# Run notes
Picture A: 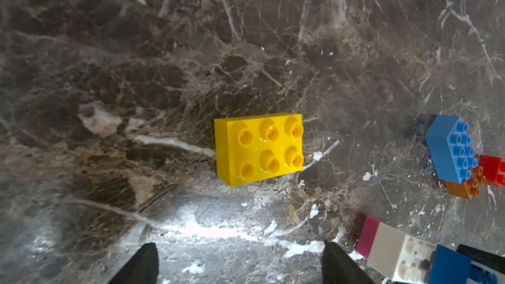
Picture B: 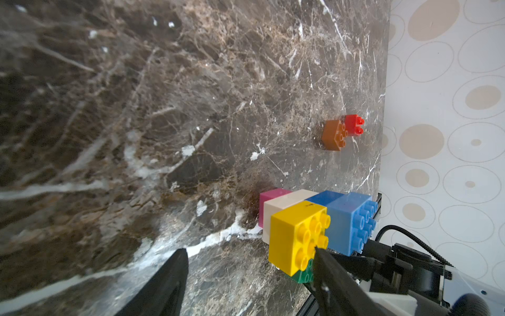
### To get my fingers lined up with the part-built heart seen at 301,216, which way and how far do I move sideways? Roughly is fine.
3 cm to the right to line up with the part-built heart seen at 301,216.

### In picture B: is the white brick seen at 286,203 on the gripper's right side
Yes.

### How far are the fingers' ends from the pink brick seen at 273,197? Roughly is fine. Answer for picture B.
About 7 cm.

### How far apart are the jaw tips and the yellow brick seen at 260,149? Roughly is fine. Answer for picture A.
5 cm away.

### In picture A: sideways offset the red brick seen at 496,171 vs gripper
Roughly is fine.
Maybe 33 cm to the right.

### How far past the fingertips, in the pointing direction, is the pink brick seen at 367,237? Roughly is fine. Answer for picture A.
7 cm from the fingertips.

